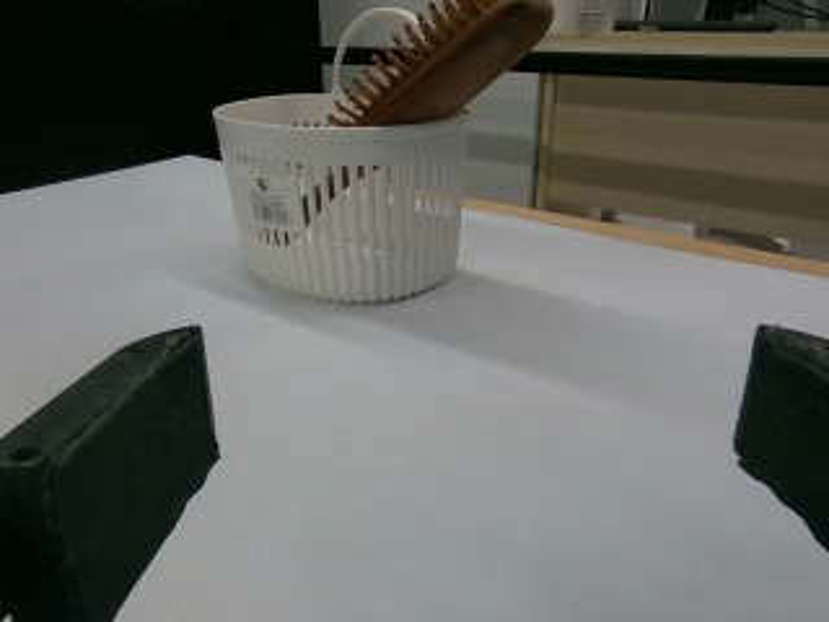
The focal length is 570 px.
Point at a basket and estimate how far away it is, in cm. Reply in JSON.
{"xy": [345, 193], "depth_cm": 29.5}
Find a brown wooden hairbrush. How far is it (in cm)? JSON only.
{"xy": [465, 45], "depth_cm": 25.0}
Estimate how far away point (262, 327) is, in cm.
30.7
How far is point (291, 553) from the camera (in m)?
0.176
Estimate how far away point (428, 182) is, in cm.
30.6
